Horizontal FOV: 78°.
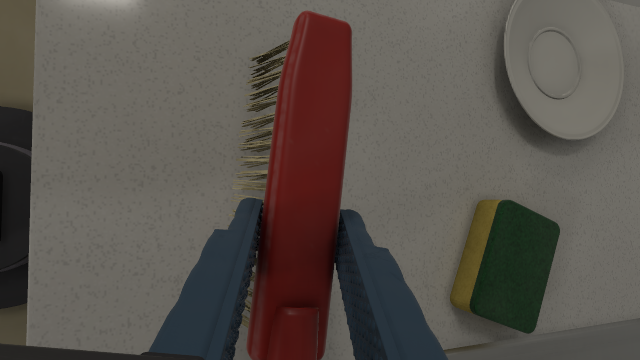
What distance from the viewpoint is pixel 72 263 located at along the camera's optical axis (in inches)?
9.41

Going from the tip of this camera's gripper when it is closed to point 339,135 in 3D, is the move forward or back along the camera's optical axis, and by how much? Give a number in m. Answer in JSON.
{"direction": "back", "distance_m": 0.021}

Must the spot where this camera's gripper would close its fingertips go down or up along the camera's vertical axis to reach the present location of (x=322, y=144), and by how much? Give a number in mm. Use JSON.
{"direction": "up", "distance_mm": 40}

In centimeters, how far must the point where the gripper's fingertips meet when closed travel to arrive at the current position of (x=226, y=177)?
8.8

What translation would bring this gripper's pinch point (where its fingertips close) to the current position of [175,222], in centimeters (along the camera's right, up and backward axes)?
(-8.4, -0.4, -5.3)

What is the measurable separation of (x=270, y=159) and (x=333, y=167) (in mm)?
29

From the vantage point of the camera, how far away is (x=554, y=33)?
377mm

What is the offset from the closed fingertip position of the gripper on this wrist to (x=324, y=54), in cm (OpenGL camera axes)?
(1.3, 8.2, 2.1)

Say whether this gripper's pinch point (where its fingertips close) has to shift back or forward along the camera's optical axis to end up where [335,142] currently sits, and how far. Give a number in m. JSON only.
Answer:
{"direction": "back", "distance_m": 0.022}

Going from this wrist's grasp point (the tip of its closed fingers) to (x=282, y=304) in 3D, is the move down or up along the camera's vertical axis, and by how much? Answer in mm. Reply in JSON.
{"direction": "down", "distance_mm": 30}

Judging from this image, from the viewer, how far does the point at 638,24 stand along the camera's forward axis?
42.9 cm

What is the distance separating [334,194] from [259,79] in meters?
0.085

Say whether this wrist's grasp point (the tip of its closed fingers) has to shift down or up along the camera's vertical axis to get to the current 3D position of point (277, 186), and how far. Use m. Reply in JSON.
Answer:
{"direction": "up", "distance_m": 0.021}

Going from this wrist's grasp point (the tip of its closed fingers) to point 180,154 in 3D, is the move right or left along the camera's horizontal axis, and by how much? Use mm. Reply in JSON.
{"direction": "left", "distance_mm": 81}

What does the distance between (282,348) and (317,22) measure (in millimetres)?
145

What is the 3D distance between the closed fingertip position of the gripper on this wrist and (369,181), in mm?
117

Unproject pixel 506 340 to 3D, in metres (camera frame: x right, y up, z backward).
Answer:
(0.163, -0.141, -0.347)

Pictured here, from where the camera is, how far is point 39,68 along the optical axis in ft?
0.781

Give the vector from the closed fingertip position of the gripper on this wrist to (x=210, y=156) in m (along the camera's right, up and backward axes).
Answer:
(-0.063, 0.040, -0.063)

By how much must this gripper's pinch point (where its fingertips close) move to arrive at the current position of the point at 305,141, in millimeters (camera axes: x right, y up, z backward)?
(5, 41, 27)
